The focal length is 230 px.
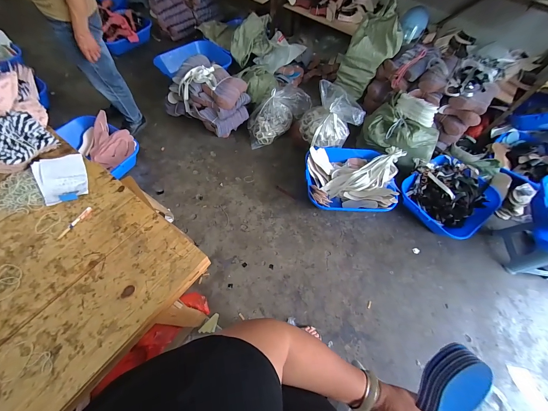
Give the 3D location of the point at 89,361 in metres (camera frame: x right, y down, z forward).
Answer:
(-0.477, 0.404, 0.603)

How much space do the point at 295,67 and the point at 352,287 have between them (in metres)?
1.920

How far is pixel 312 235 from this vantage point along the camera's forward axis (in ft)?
5.299

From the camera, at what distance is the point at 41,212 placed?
31.01 inches

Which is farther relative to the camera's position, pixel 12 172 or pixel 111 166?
pixel 111 166

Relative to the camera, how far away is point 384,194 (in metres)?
1.493

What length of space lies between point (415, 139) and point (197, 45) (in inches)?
84.99

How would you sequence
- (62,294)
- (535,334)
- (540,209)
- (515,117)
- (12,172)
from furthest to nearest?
(515,117), (535,334), (540,209), (12,172), (62,294)

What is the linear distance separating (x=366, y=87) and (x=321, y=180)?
0.779 meters

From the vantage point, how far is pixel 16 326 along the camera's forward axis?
0.631 metres

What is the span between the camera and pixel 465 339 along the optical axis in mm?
1344

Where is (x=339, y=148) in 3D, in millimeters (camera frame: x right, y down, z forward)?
(495, -432, 1772)

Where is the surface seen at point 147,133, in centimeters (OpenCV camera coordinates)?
(-108.4, -61.4, 200.2)

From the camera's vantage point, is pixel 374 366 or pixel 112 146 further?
pixel 112 146

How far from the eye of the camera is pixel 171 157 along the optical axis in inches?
70.97

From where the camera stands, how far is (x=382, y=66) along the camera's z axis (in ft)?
5.318

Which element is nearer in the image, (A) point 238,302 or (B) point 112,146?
(A) point 238,302

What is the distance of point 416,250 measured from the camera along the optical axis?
1.548 m

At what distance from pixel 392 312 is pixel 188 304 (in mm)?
1181

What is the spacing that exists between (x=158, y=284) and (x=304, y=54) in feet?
7.500

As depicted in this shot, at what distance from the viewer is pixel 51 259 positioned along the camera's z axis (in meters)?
0.722

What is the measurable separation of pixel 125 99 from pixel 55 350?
5.167 ft

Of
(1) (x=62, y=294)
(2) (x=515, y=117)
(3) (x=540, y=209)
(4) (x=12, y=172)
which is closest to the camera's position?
(1) (x=62, y=294)
